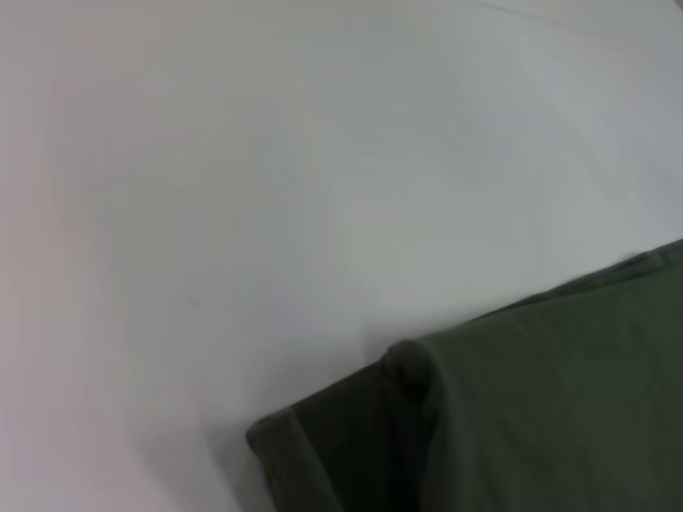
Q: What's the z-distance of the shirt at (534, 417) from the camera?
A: 25.6 cm
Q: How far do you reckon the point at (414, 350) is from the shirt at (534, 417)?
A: 6.5 cm
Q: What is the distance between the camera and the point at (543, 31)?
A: 55.3 cm
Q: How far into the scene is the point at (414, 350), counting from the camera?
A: 22.8 cm
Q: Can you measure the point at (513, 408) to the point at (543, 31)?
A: 40.7 cm
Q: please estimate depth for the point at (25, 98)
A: 24.3 cm
